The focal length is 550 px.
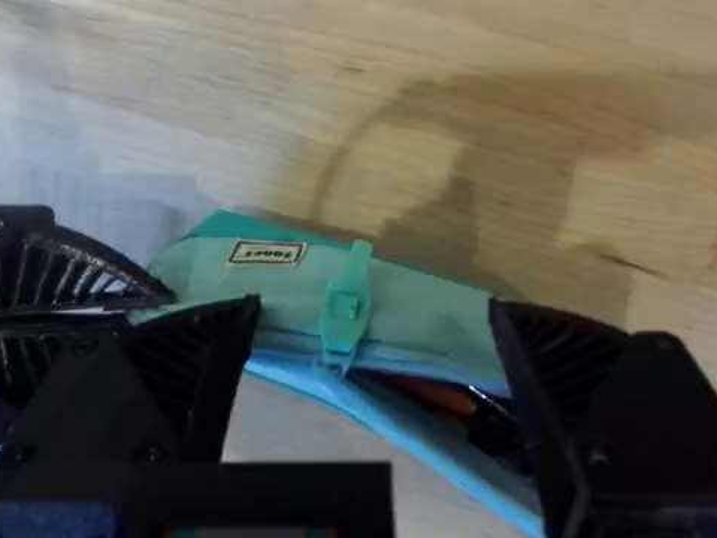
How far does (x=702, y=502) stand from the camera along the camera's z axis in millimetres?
101

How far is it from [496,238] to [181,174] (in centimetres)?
17.8

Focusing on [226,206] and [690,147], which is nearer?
[690,147]

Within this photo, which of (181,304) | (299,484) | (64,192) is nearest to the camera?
(299,484)

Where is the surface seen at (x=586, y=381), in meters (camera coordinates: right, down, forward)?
(0.056, 0.028, 0.133)

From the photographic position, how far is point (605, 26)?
26.0 centimetres

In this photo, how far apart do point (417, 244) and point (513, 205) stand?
5.4 cm

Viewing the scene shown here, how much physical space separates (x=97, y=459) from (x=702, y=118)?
287 millimetres

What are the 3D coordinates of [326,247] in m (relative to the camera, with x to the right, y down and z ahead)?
(-0.015, -0.010, 0.254)

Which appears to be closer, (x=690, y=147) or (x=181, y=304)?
(x=181, y=304)

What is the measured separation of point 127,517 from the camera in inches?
3.85

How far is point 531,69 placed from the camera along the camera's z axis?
0.27 m

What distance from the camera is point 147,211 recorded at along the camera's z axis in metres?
0.32

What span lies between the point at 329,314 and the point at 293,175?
11.3cm

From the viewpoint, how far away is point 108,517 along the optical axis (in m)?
0.10

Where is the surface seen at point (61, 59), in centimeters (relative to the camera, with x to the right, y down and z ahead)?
(-16.7, -11.8, 30.8)

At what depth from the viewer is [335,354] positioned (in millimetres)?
203

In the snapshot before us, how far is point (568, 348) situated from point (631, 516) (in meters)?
0.05

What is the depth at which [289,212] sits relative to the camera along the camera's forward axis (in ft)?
0.99

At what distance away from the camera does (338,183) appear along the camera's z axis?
29.5cm

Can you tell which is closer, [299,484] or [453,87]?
[299,484]

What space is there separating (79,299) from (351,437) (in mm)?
174

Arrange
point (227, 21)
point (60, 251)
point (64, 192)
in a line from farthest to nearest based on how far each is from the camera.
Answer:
point (64, 192)
point (227, 21)
point (60, 251)
